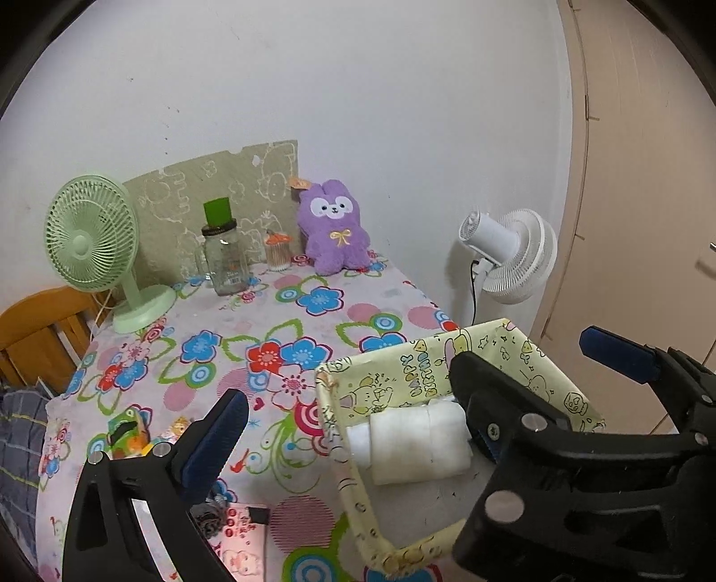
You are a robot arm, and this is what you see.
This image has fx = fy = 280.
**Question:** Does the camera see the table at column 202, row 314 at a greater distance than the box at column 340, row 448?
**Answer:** Yep.

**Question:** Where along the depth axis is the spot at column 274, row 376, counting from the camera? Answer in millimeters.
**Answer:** About 325 millimeters.

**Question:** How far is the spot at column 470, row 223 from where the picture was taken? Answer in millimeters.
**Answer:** About 656 millimeters.

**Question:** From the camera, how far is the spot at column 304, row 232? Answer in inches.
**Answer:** About 22 inches.

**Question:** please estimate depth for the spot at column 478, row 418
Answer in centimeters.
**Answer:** About 7 centimeters.

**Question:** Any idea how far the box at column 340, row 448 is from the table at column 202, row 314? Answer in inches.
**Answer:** About 16 inches.

